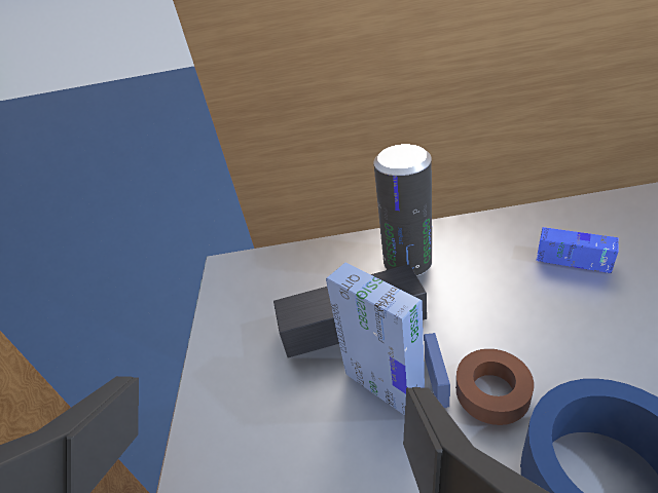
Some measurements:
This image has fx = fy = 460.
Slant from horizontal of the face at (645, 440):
90°
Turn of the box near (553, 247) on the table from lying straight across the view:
25°
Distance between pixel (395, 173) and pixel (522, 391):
8.1 inches
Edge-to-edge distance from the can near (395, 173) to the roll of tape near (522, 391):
4.6 inches
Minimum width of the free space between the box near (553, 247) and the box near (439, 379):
6.4 inches
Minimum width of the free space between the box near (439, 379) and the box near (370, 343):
0.3 inches
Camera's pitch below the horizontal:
39°
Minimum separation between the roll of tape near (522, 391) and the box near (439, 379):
0.3 inches
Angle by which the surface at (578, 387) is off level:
0°
